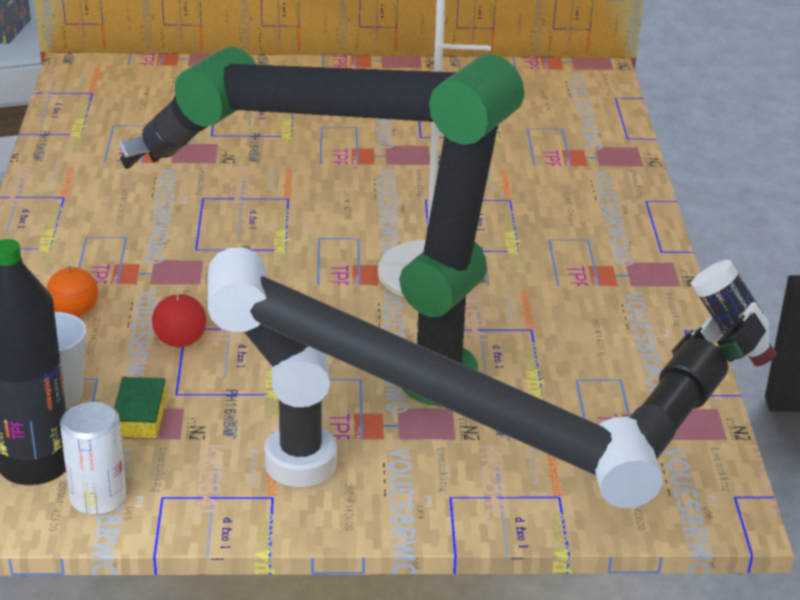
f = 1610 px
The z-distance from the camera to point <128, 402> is 2.01 m.
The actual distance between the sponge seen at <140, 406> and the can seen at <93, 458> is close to 0.18 m.
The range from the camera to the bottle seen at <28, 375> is 1.83 m.
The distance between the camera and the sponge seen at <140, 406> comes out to 2.00 m.
